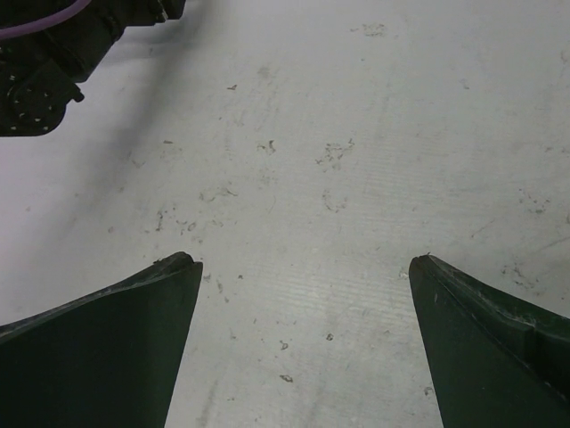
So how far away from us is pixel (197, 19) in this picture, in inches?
19.4 inches.
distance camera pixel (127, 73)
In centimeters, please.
50.2 centimeters.
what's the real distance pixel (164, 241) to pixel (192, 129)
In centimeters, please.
12.5 centimeters.
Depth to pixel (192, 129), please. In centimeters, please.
42.4 centimeters.
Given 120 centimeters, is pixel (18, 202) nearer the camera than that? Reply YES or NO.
YES.
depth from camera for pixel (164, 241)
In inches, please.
15.1 inches.
